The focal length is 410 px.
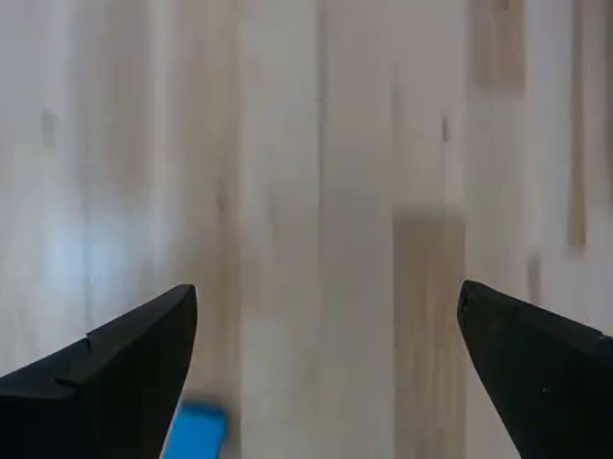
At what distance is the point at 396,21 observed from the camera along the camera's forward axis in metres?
0.245

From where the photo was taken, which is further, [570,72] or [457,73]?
[570,72]

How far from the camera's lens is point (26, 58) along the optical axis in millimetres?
196

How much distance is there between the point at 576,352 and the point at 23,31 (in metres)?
0.252

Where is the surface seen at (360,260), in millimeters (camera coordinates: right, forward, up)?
(31, 238, -18)

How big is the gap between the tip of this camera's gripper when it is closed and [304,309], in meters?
0.122

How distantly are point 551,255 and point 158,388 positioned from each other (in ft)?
0.866

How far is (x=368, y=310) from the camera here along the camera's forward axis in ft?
0.782

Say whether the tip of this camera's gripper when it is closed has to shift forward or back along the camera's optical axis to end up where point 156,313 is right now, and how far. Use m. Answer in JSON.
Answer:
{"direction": "back", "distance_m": 0.025}

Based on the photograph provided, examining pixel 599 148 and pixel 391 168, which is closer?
pixel 391 168

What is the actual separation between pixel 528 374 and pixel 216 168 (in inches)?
6.89

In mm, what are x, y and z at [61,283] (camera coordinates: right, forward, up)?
(-121, 198, -27)

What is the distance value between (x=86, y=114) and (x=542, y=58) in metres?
0.274

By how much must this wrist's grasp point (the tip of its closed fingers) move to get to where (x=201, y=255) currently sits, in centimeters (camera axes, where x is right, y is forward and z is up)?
(-6.1, 10.6, 0.6)

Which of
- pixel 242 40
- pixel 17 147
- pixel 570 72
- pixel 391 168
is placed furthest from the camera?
pixel 570 72

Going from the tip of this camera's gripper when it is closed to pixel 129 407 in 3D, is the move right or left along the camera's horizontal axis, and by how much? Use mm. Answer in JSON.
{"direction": "left", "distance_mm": 36}

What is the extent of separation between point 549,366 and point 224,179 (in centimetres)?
17.6

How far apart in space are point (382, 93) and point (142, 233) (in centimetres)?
15.5

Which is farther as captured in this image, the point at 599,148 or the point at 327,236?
the point at 599,148

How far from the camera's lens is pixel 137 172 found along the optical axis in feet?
0.682

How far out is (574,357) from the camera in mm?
70

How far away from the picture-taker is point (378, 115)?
9.51 inches

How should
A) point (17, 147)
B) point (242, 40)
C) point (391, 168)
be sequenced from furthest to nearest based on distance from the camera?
point (391, 168) > point (242, 40) > point (17, 147)

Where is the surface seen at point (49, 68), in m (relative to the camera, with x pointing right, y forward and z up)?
(-0.128, 0.198, 0.080)

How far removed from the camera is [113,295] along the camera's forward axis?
8.04 inches

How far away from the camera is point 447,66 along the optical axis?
0.253 metres

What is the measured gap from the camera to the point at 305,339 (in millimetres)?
229
